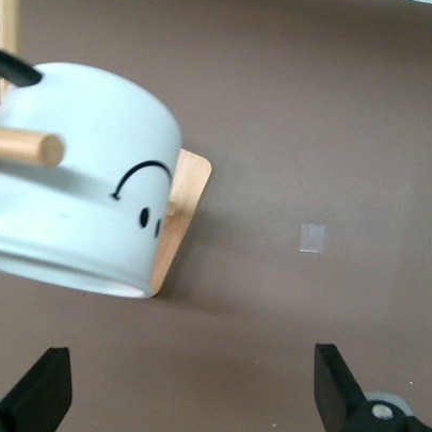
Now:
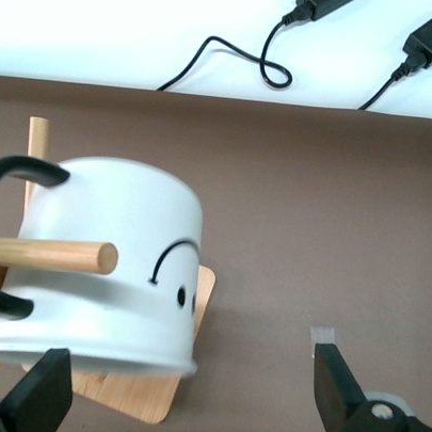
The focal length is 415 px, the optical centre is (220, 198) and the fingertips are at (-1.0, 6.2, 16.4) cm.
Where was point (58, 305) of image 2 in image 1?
[13, 204]
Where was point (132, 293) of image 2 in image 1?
[93, 204]
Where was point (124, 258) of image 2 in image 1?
[87, 167]
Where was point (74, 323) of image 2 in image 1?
[29, 225]
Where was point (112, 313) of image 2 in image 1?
[69, 219]
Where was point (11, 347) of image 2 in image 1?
out of view
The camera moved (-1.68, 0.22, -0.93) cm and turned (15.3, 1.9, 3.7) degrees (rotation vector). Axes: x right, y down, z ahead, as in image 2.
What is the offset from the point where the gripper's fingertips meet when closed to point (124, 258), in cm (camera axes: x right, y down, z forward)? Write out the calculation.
Same point in image 1: (87, 167)
Lens distortion: small
With the camera's turn undone = (87, 167) rotated by (-15.3, -1.9, -3.7) degrees = (71, 289)
Parallax in x = 71 - 124 = -53 px
Pixels from centre = 71 - 220 = -149 px
Depth = (focal length * move right - pixels from centre * move ahead) / parallax = (415 * (-1.68) - (-149) * (-0.93)) / (-53) = (-697.2 - 138.57) / (-53) = -835.77 / (-53) = 15.8 cm
Right of the camera = (x - centre x) * depth / focal length = (124 - 220) * 15.8 / 415 = -3.7 cm
Down from the camera = (y - centre y) * depth / focal length = (258 - 198) * 15.8 / 415 = 2.3 cm
From the fingertips = (right, down, depth) - fingertips = (-3.7, 2.3, 15.8) - (-1.0, 6.2, 16.4) = (-2.7, -3.9, -0.6) cm
Between the fingers? no
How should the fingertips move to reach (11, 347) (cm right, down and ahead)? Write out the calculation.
Same point in image 1: out of view, so can't triangulate
Estimated depth ≈ 14.6 cm
Right of the camera ≈ -7.5 cm
Down from the camera ≈ 5.3 cm
From the fingertips = (right, down, depth) - fingertips = (-7.5, 5.3, 14.6) - (-1.0, 6.2, 16.4) = (-6.5, -0.9, -1.8) cm
Between the fingers? no
